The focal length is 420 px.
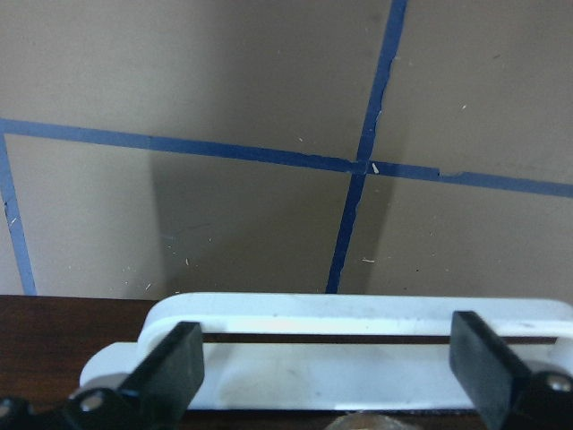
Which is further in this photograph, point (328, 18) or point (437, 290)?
point (437, 290)

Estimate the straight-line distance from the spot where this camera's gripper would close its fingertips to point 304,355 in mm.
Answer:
42

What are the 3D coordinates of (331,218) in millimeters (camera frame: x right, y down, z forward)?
(28, 3, 304)

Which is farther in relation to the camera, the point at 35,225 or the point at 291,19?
the point at 35,225

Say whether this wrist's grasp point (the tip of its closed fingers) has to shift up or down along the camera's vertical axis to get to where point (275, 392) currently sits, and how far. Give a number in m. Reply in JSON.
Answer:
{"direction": "down", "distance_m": 0.038}

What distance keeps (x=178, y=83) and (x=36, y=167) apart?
0.116 metres

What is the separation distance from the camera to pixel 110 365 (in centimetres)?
18.5

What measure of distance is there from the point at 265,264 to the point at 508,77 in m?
0.209

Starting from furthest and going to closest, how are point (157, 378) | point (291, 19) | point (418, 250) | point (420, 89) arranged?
point (418, 250)
point (420, 89)
point (291, 19)
point (157, 378)

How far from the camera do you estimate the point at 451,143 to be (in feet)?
0.913

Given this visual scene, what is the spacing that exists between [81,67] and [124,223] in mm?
109

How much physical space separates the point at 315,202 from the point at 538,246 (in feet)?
0.580

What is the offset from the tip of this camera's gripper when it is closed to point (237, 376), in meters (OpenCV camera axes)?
(-0.036, 0.032, 0.022)

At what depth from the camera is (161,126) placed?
26.9 centimetres

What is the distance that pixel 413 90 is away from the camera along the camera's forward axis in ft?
0.856

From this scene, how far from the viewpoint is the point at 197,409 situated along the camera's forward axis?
0.173 m

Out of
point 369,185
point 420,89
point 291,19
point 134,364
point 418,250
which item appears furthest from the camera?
point 418,250

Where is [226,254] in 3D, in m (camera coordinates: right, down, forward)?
(-0.051, 0.031, 0.319)

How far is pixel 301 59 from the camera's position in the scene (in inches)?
9.86

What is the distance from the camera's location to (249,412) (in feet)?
0.574

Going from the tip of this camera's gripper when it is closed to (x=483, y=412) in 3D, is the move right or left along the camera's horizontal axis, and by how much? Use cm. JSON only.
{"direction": "right", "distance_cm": 4.1}

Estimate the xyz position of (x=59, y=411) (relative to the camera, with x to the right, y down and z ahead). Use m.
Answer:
(-0.054, 0.046, 0.096)

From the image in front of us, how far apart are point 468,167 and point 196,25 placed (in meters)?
0.197

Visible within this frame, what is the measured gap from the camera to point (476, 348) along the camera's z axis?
120 millimetres

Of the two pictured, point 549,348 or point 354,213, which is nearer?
point 549,348

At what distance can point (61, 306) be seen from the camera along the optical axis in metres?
0.231

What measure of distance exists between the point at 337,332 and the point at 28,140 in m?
0.240
